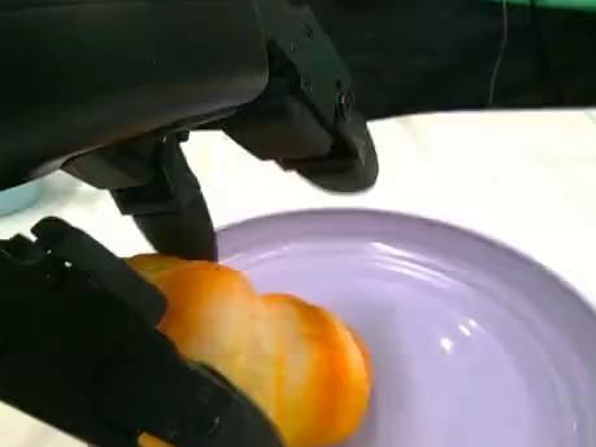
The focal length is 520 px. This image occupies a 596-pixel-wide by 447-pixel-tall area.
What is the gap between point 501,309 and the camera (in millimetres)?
234

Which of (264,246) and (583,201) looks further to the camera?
(583,201)

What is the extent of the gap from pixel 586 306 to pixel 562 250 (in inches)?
3.53

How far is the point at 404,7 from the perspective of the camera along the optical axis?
703 mm

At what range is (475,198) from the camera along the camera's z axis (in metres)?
0.348

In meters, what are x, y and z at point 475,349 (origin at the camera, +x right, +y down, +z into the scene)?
(0.075, 0.054, 0.220)

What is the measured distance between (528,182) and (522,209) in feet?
0.143

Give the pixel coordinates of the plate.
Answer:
(506, 361)

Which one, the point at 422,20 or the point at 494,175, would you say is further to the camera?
the point at 422,20

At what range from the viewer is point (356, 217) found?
28.7 centimetres

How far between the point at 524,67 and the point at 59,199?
2.023 ft

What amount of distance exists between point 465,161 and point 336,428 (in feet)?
0.964

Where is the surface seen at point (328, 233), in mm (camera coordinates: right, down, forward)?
(17, 5, 287)

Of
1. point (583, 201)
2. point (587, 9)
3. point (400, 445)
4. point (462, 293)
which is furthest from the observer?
point (587, 9)

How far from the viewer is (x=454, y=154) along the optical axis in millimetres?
412

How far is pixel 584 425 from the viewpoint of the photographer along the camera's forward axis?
0.572ft

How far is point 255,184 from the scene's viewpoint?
37.4 cm

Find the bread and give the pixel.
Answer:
(259, 353)

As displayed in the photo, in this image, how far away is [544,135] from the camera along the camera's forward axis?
1.451ft
